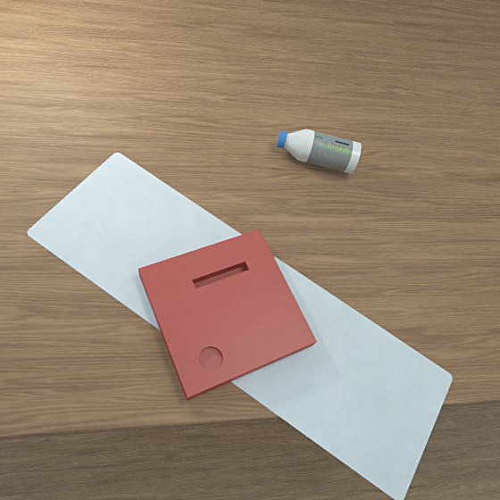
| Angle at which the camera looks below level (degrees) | 61 |
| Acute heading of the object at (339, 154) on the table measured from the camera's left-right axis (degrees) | 10 |
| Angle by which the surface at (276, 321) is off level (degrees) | 0 |
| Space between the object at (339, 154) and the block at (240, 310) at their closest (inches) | 7 |
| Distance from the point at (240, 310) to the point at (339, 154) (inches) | 14 |
